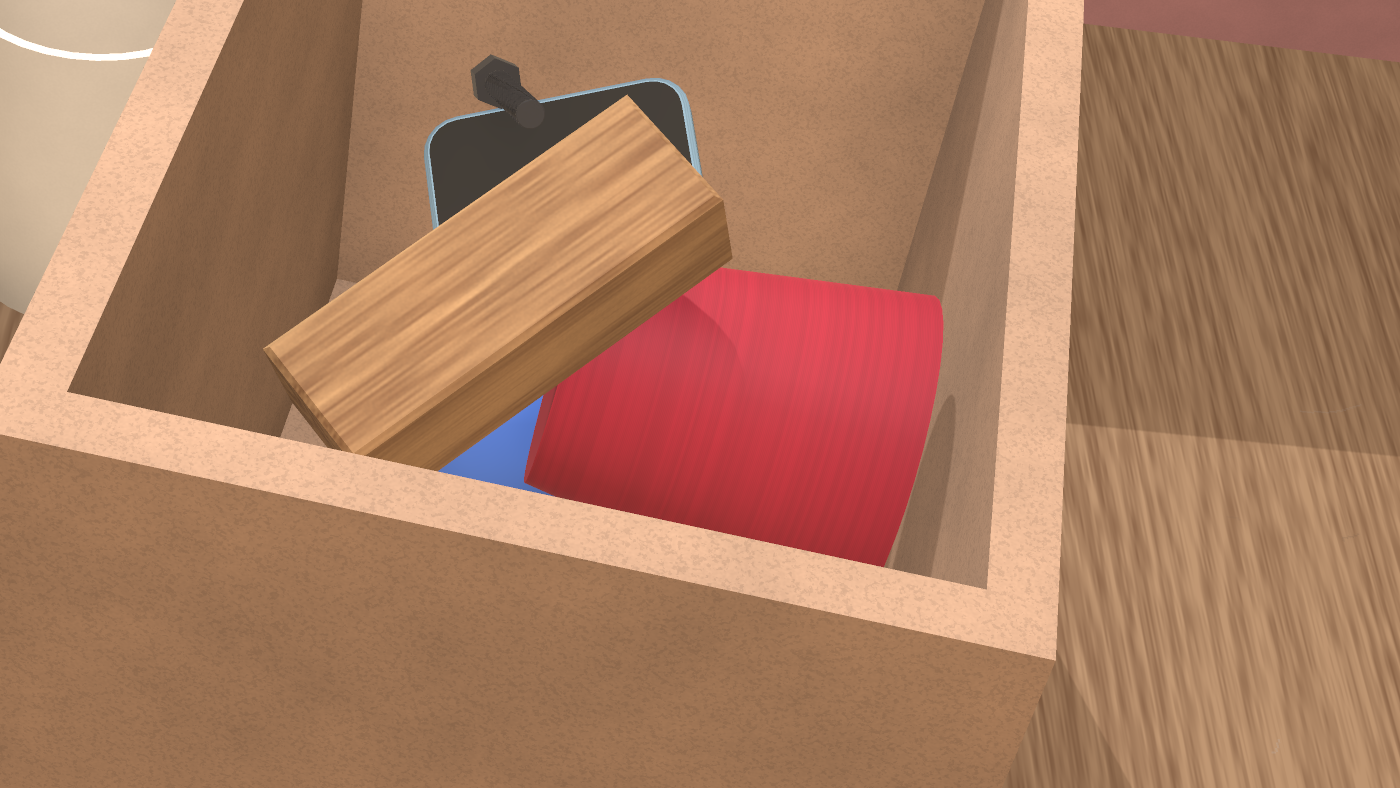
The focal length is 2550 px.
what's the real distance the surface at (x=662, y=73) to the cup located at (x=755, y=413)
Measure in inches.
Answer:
8.1 inches
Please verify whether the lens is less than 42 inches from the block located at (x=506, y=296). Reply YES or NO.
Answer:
YES
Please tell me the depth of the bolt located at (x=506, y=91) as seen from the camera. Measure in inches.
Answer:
26.8 inches
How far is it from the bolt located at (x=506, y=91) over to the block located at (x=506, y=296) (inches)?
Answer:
6.1 inches
